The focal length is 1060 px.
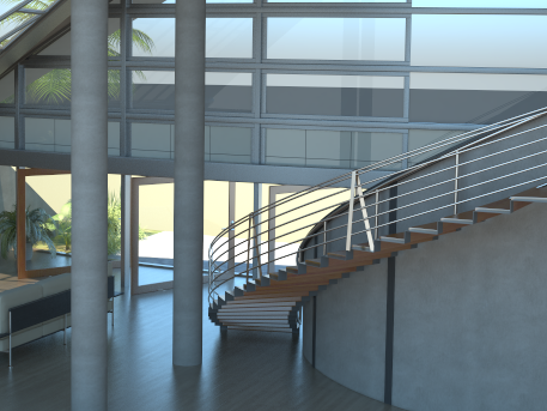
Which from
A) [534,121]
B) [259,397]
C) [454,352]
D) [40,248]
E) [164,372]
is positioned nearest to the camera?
[534,121]

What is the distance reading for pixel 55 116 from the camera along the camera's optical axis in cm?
1911

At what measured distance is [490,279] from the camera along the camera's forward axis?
438 inches

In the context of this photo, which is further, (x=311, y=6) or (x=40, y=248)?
(x=40, y=248)

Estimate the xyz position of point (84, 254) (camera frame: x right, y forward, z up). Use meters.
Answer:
(-1.98, 11.33, -0.51)

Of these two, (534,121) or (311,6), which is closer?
(534,121)

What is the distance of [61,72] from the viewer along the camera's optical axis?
62.2ft

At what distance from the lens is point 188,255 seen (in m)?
13.5

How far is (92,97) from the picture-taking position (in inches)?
439

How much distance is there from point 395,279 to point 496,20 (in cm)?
574

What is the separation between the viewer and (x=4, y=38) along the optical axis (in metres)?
17.7

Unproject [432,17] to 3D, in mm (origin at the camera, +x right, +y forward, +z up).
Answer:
(2449, 16139, 2891)

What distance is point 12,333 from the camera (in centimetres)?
1368

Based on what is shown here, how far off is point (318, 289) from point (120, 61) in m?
7.09

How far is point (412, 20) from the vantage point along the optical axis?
53.3 feet

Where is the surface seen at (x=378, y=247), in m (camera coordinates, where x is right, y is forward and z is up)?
(1.05, 10.49, -0.41)

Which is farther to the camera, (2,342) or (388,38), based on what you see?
(388,38)

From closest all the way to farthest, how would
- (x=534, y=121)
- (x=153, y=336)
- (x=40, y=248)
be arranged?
(x=534, y=121) → (x=153, y=336) → (x=40, y=248)

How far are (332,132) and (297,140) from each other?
0.61 m

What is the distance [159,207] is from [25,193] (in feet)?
8.69

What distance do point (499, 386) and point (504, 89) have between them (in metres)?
6.17

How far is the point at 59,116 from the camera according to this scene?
19.1 metres

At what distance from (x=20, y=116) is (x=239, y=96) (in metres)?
4.59
